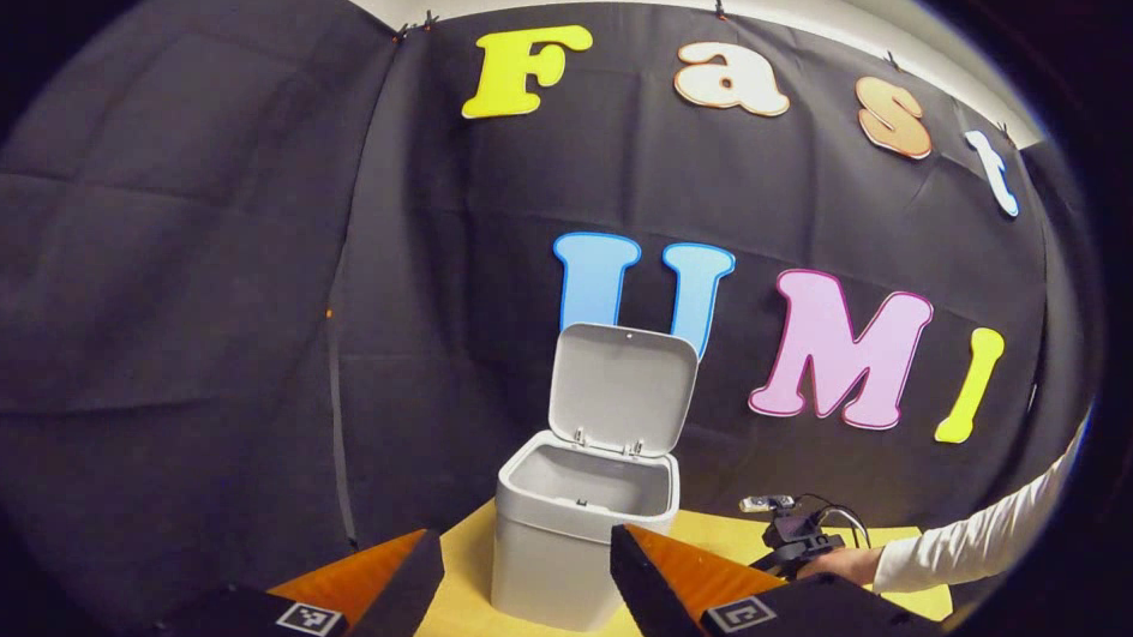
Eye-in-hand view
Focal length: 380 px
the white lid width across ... 7.6 in.
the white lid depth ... 19.7 in.
